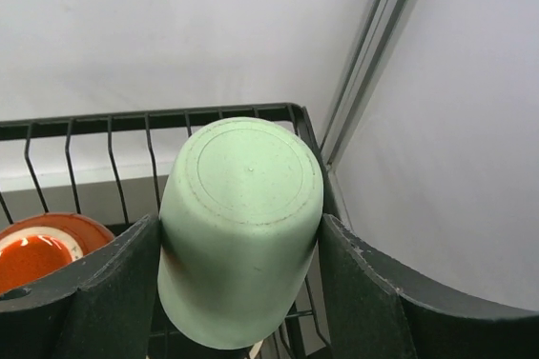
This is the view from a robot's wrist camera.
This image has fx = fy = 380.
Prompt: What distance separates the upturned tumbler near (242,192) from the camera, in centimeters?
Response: 12.3 centimeters

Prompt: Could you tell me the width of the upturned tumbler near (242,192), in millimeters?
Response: 57 millimeters

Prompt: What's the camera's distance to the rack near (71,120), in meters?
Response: 0.218 meters

